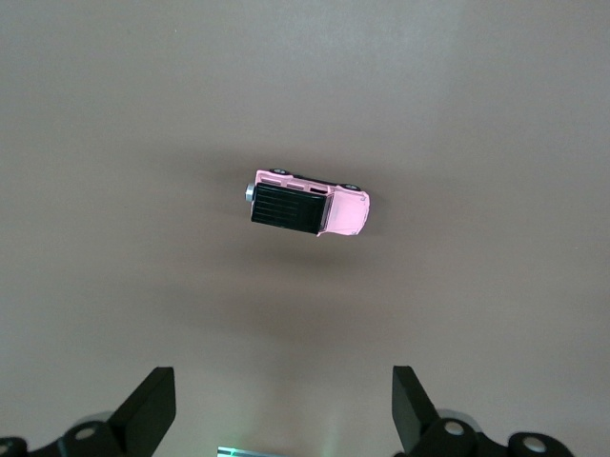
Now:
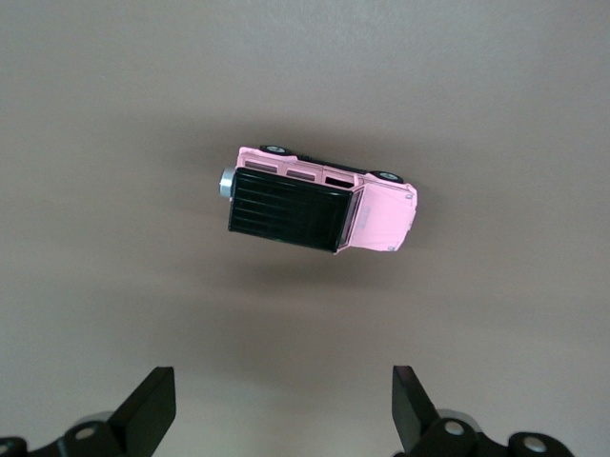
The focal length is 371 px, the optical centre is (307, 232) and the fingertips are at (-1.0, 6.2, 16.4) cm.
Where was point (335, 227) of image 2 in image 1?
[316, 218]
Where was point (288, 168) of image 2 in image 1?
[287, 182]
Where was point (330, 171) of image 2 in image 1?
[313, 184]
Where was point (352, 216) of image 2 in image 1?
[327, 212]
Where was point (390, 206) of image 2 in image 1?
[351, 205]
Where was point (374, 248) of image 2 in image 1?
[342, 232]
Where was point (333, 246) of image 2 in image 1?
[315, 230]
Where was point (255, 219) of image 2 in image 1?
[268, 213]
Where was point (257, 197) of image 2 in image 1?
[269, 200]
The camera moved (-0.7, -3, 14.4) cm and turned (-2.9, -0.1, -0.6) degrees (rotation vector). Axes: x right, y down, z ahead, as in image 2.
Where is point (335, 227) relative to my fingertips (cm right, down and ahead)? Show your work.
Match in image 1: (316, 218)
Lens distortion: small
Corrected for the turn = (316, 218) rotated by (2.9, 0.1, 0.6) degrees = (317, 199)
Disparity in y = 199 - 227 = -28 px
Pixels from centre = 199 - 232 = -33 px
Depth = (focal length * move down - pixels from centre * move ahead) / disparity = (371 * (-3) - (-33) * 14.4) / (-28) = (-1113 - (-475.2)) / (-28) = -637.8 / (-28) = 22.8 cm
Right of the camera = (x - centre x) * depth / focal length = (335 - 307) * 22.8 / 371 = 1.7 cm
Down from the camera = (y - centre y) * depth / focal length = (227 - 232) * 22.8 / 371 = -0.3 cm
From the fingertips = (right, down, depth) - fingertips = (1.7, -0.3, 22.8) - (-1.0, 6.2, 16.4) = (2.7, -6.5, 6.4) cm
Between the fingers? no
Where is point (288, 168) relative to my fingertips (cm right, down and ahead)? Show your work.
Match in image 1: (287, 182)
Lens distortion: small
Corrected for the turn = (287, 182) rotated by (2.9, 0.1, 0.6) degrees = (288, 163)
Disparity in y = 163 - 168 = -5 px, too small to triangulate
Depth by eye ~ 23.3 cm
Right of the camera = (x - centre x) * depth / focal length = (288 - 307) * 23.3 / 371 = -1.2 cm
Down from the camera = (y - centre y) * depth / focal length = (168 - 232) * 23.3 / 371 = -4.0 cm
From the fingertips = (right, down, depth) - fingertips = (-1.2, -4.0, 23.3) - (-1.0, 6.2, 16.4) = (-0.2, -10.2, 6.9) cm
Between the fingers? no
